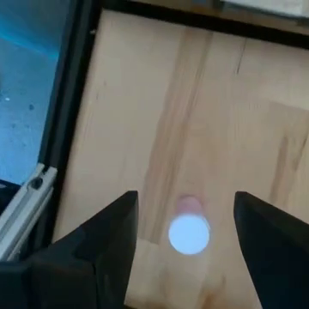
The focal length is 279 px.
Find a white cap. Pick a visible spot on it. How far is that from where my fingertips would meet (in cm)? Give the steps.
Where the fingertips would meet: pixel (193, 200), depth ≈ 10.9 cm
White cap: pixel (190, 233), depth ≈ 18.1 cm
Ahead = object depth - fingertip depth = 18.1 - 10.9 = 7.2 cm
Right of the fingertips ≈ 0.5 cm
Down from the fingertips ≈ 3.4 cm
Straight-line distance = √(ahead² + right² + down²) = √(7.2² + 0.5² + 3.4²) = 8.0 cm
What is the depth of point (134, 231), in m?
0.09
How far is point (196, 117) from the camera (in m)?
0.24
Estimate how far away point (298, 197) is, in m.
0.23
